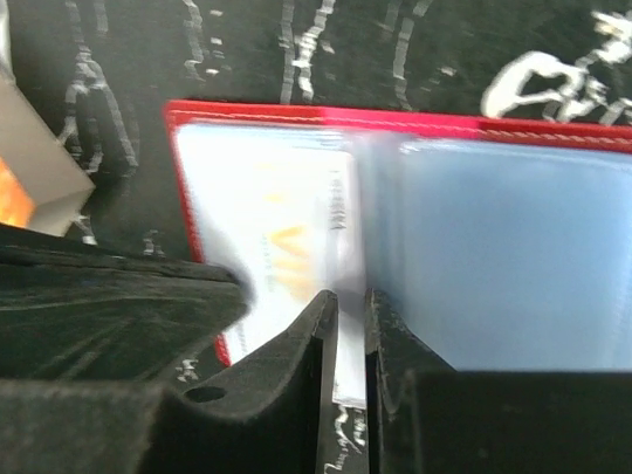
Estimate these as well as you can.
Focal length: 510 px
**Depth of the surface at x=613, y=331 from the viewer? In cm, please.**
11.6 centimetres

**Is distance camera to the surface at x=105, y=59 smaller than 8 centimetres?**
no

**What is the depth value of the surface at x=570, y=166? In cm, please.**
10.7 centimetres

**Who's farther from the camera here, the surface at x=520, y=391 or the surface at x=514, y=233?**
the surface at x=514, y=233

